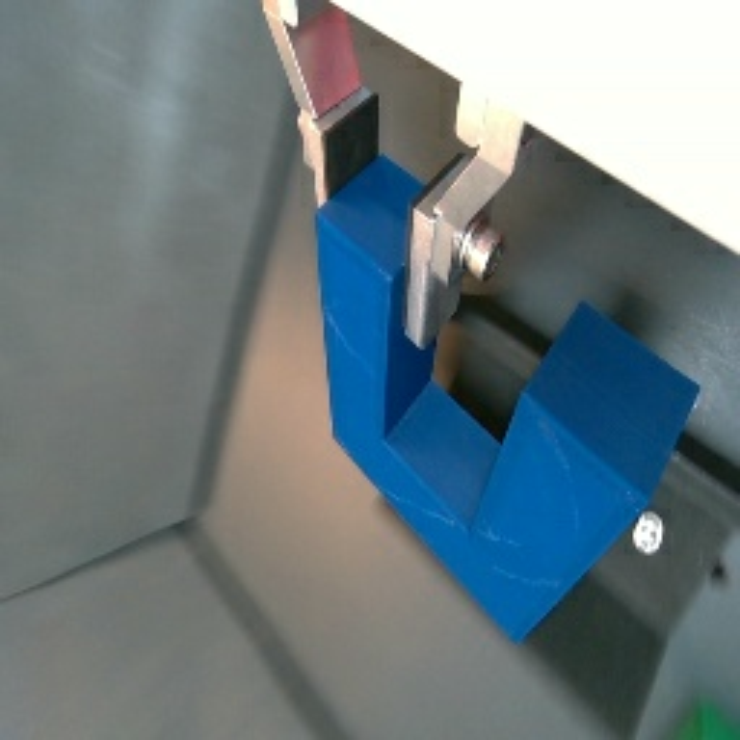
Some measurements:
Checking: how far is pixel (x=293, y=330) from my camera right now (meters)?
Around 0.288m
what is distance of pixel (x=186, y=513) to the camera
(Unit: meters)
Around 0.348m
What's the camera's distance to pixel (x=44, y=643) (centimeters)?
Around 33.5cm
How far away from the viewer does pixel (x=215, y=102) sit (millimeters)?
Around 266mm
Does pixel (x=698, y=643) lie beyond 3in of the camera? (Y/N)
Y
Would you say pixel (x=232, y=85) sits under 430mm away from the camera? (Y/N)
Y
